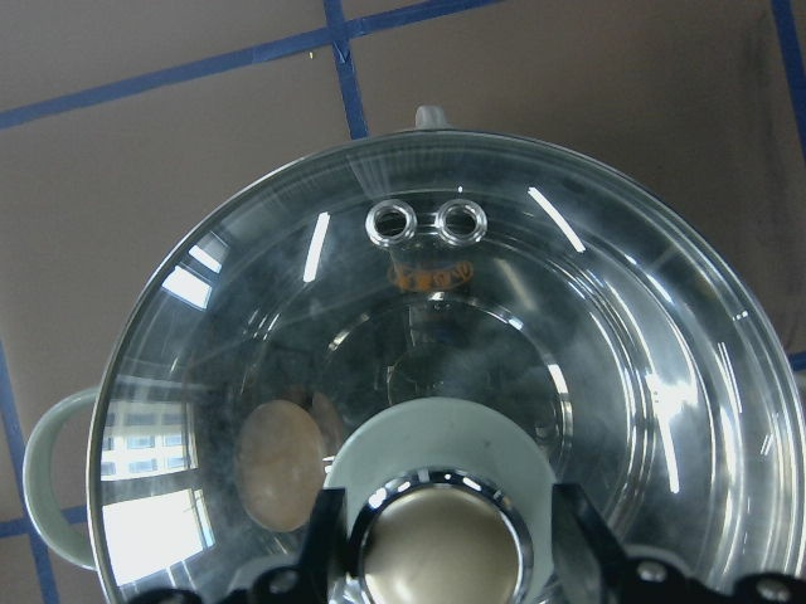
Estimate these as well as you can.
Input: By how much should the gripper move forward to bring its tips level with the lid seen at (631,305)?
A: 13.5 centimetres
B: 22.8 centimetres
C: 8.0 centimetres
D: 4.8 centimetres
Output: D
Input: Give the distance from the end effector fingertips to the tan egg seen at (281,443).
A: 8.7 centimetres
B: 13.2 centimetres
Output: A
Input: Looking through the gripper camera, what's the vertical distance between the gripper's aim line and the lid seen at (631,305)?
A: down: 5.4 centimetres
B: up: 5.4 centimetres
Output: B
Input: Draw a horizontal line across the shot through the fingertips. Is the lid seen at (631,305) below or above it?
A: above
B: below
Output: A
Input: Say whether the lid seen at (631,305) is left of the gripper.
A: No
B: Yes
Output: A
